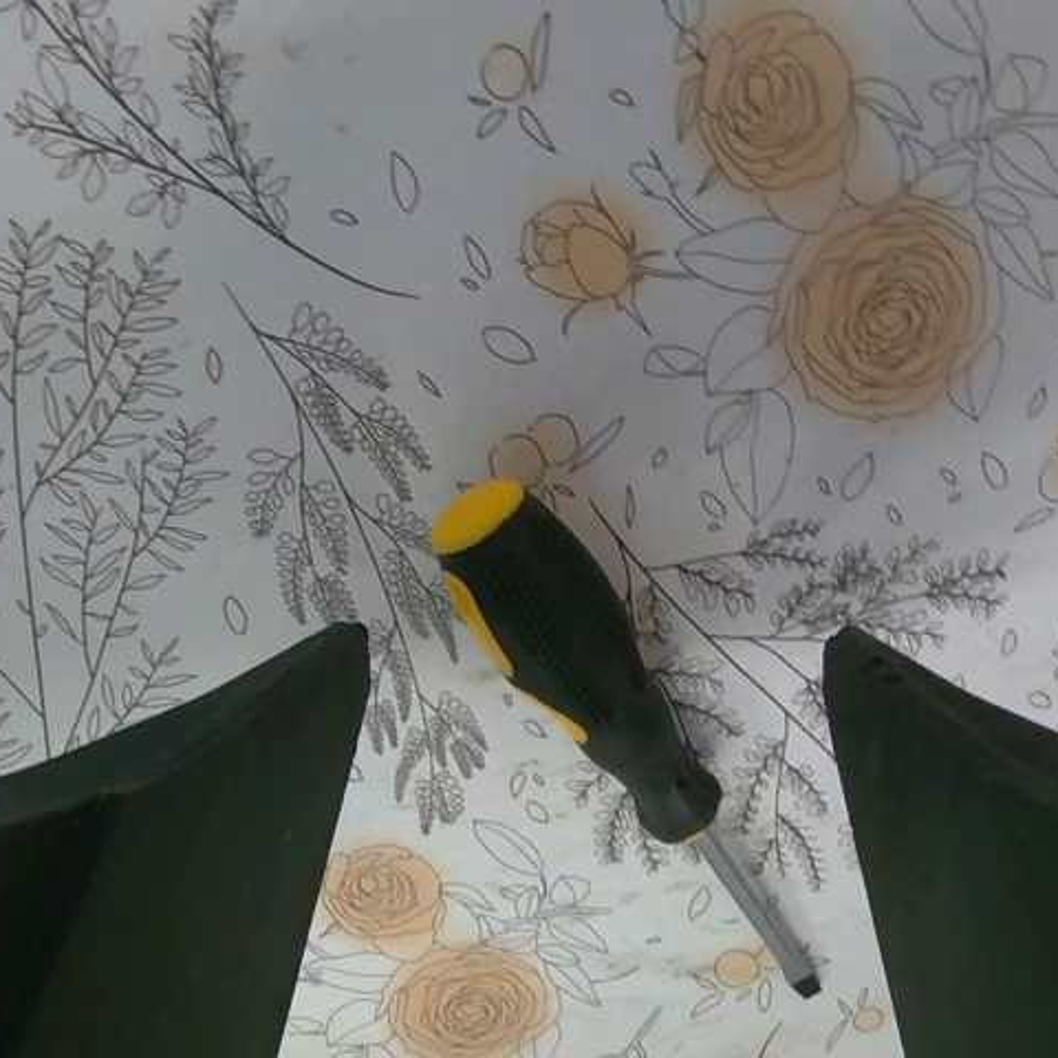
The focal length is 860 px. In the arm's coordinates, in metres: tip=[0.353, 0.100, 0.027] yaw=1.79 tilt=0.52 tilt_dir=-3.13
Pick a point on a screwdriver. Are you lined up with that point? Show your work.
Screwdriver: pixel (532, 594)
Spot straight below the gripper: (592, 647)
Error right in the picture ≈ -0.009 m
Error up in the picture ≈ 0.013 m
Picture right, in the arm's axes = (cos(yaw), sin(yaw)) = (cos(1.79), sin(1.79)) = (-0.217, 0.976)
Picture up, in the arm's axes = (-sin(yaw), cos(yaw)) = (-0.976, -0.217)
Move = error right * picture right + error up * picture up = -0.009 * (-0.217, 0.976) + 0.013 * (-0.976, -0.217) = (-0.011, -0.012) m
Goal = tip + move = (0.353, 0.100) + (-0.011, -0.012) = (0.342, 0.088) m
Distance to move = sqrt((-0.011)^2 + (-0.012)^2) = 0.016 m
Lined up (within 0.02 m)? 0.016 < 0.02, so yes
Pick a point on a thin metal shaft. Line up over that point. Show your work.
Thin metal shaft: pixel (781, 946)
Spot straight below the gripper: (592, 647)
Error right in the picture ≈ 0.047 m
Error up in the picture ≈ -0.092 m
Picture right, in the arm's axes = (cos(yaw), sin(yaw)) = (cos(1.79), sin(1.79)) = (-0.217, 0.976)
Picture up, in the arm's axes = (-sin(yaw), cos(yaw)) = (-0.976, -0.217)
Move = error right * picture right + error up * picture up = 0.047 * (-0.217, 0.976) + (-0.092) * (-0.976, -0.217) = (0.080, 0.066) m
Goal = tip + move = (0.353, 0.100) + (0.080, 0.066) = (0.433, 0.166) m
Distance to move = sqrt(0.080^2 + 0.066^2) = 0.104 m
Lined up before the move (within 0.02 m)? 0.104 >= 0.02, so no
